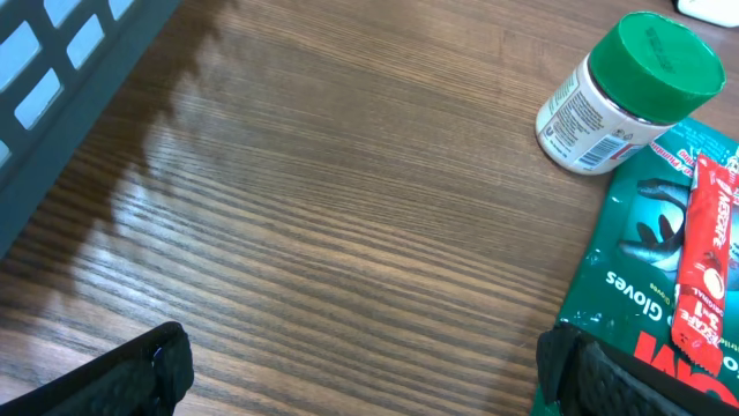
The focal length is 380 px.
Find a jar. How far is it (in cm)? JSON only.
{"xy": [650, 74], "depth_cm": 19.5}
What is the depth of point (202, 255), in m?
0.191
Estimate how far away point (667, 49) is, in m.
0.209
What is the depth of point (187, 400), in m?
0.162
